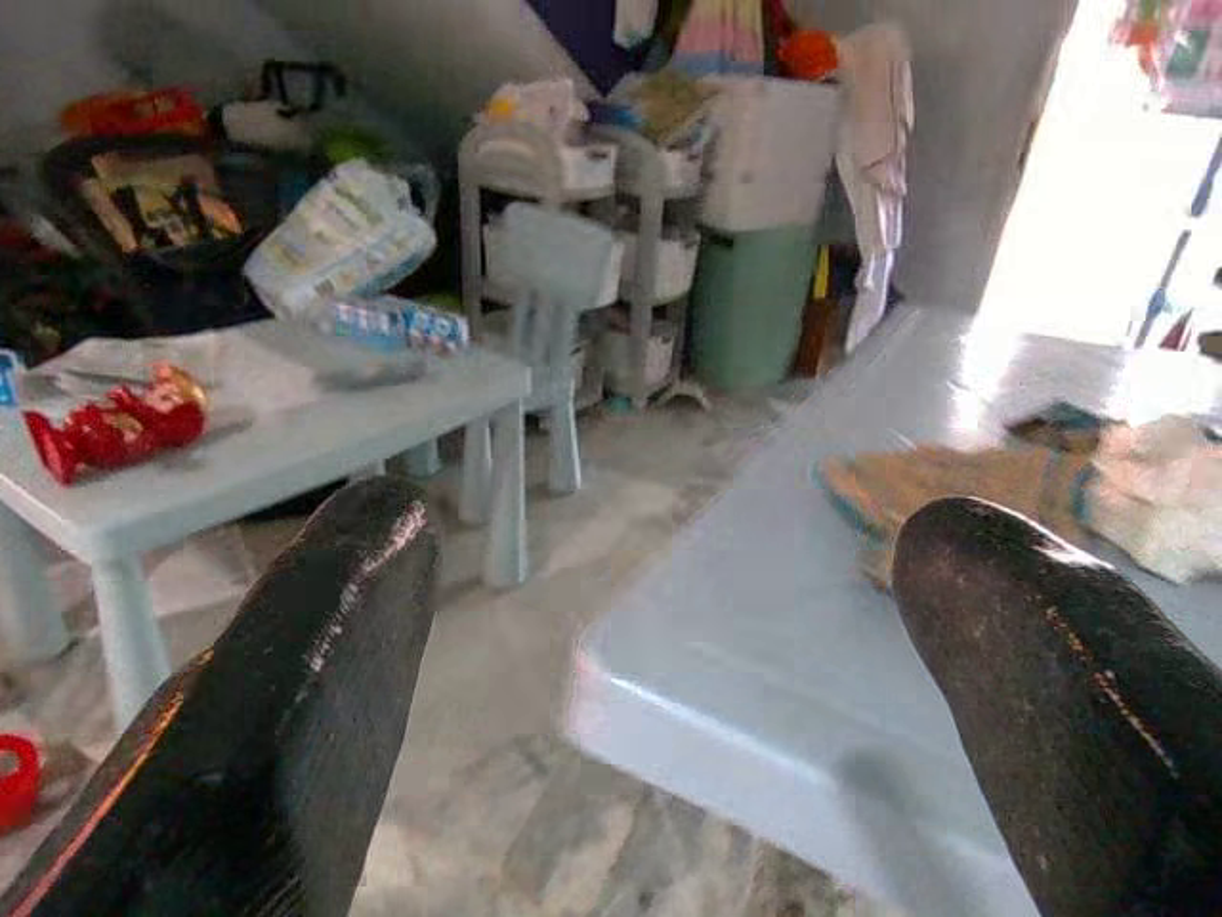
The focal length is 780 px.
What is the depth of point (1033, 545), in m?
0.082
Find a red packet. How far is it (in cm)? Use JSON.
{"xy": [105, 425], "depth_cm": 87.3}
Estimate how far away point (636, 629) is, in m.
0.304
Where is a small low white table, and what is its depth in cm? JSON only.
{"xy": [251, 428], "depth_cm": 100.9}
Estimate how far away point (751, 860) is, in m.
1.013
